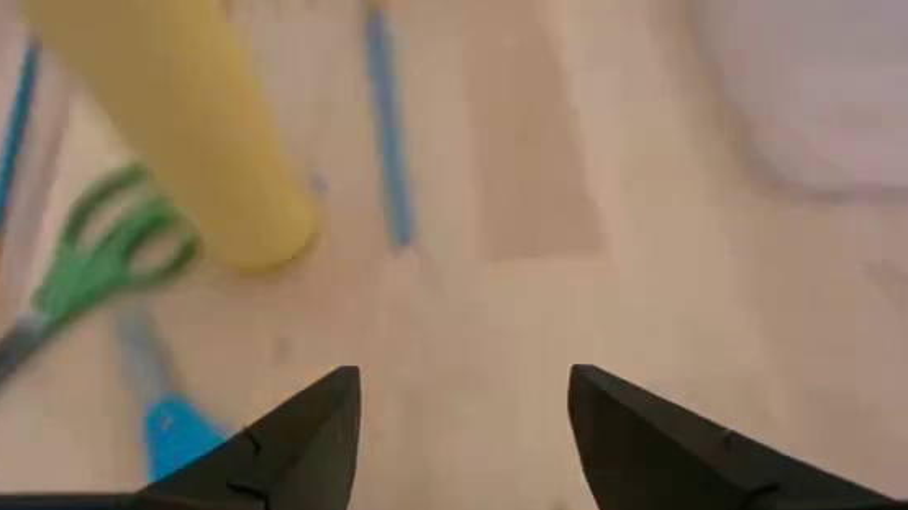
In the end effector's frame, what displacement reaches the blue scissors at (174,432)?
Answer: 0.095 m left, 0.056 m down, 0.061 m forward
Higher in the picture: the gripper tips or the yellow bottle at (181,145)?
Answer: The yellow bottle at (181,145)
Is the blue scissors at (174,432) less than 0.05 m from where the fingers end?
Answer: No
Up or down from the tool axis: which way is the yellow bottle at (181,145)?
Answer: Up
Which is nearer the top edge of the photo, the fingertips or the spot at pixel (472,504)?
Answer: The fingertips
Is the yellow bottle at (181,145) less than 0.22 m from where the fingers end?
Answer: Yes
